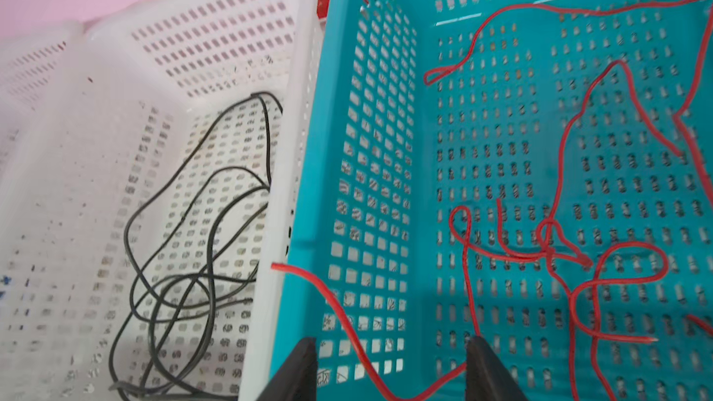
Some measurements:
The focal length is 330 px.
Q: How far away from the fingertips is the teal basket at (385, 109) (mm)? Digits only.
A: 163
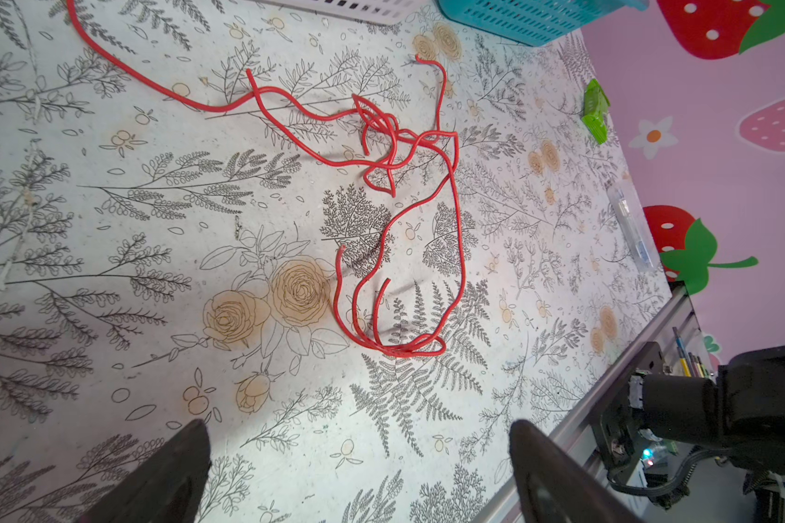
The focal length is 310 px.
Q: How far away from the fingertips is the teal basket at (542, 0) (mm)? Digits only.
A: 388
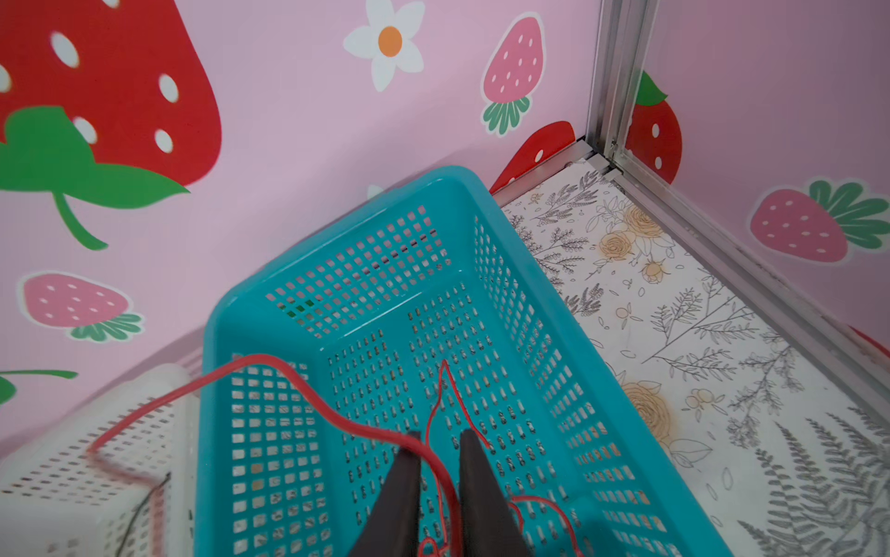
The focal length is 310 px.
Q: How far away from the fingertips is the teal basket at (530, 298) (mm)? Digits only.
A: 127
